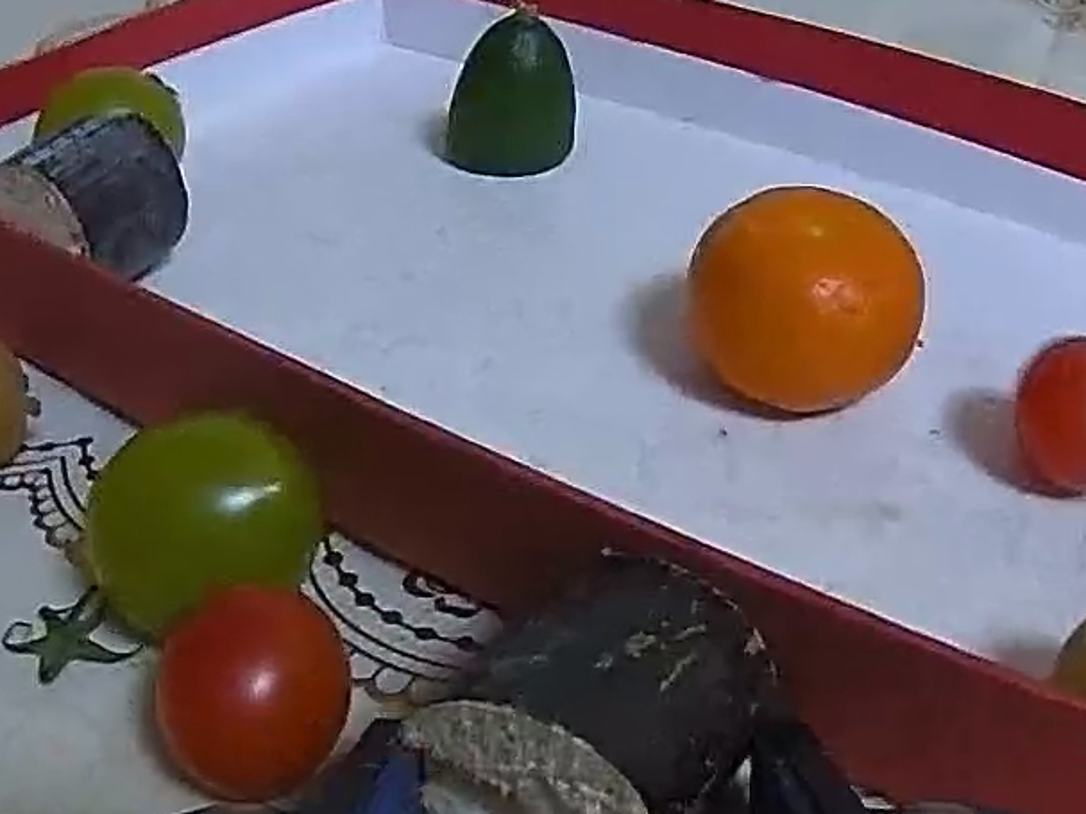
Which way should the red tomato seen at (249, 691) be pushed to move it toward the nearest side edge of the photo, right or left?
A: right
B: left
B
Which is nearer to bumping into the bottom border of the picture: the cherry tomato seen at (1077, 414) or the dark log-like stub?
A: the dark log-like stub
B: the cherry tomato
A
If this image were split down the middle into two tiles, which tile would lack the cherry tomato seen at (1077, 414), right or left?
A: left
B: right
A
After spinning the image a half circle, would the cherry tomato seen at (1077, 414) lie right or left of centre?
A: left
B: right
A
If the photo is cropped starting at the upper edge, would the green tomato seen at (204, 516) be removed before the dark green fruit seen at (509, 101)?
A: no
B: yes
A
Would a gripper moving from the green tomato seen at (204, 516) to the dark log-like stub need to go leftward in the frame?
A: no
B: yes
A
